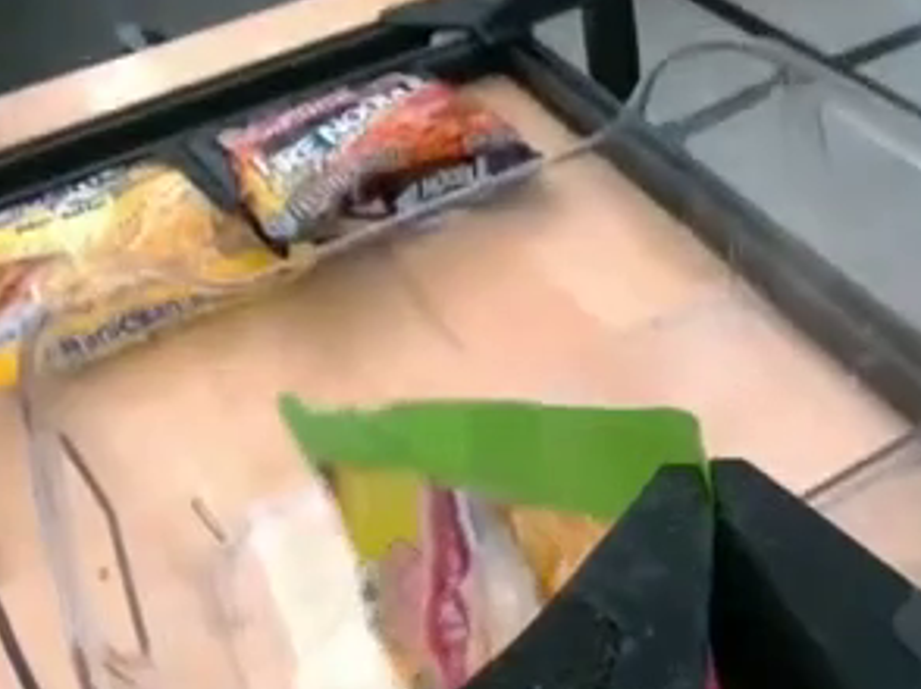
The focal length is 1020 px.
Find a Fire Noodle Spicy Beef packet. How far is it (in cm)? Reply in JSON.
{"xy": [374, 148], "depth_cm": 45.1}
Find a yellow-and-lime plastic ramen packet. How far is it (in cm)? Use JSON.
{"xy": [108, 258], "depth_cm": 42.0}
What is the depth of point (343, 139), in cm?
45.8
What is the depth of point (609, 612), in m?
0.07
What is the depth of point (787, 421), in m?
0.36
